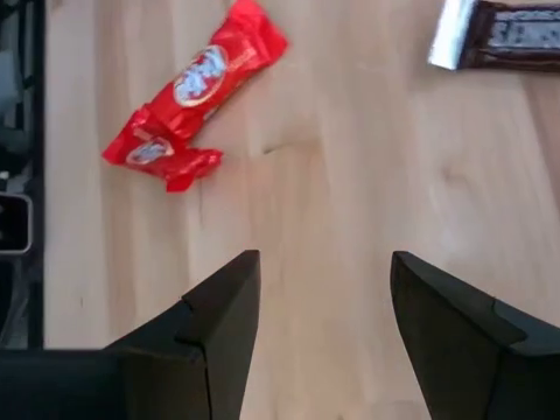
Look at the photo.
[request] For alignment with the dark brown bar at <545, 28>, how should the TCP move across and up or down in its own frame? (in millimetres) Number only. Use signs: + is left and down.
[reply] -81, -69
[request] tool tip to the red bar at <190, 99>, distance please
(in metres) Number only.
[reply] 0.138
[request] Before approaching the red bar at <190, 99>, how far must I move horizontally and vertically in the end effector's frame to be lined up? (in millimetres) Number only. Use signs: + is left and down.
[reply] 69, -38
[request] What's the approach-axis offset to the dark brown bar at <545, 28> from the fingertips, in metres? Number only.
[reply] 0.058
